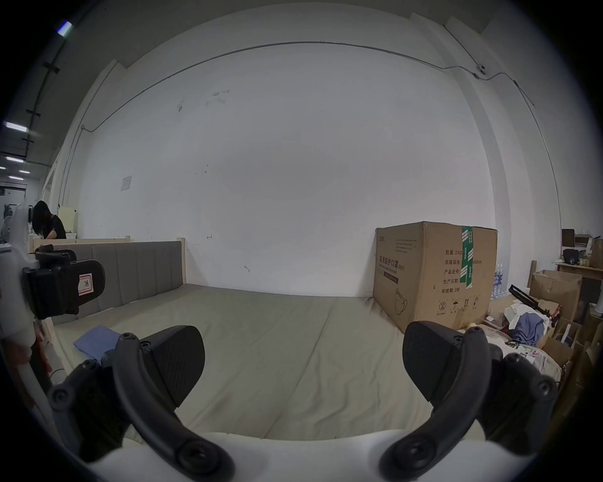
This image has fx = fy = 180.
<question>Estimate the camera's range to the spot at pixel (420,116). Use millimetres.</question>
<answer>about 1155 mm</answer>
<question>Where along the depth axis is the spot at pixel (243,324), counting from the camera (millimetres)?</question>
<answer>about 736 mm</answer>
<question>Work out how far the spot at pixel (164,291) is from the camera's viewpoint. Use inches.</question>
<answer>about 40.2 in</answer>
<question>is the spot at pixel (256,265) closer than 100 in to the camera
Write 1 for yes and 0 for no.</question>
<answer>1</answer>
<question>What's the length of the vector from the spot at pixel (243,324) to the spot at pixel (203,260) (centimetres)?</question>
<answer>about 81.1 cm</answer>
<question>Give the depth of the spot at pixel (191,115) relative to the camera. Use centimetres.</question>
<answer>about 131.0 cm</answer>
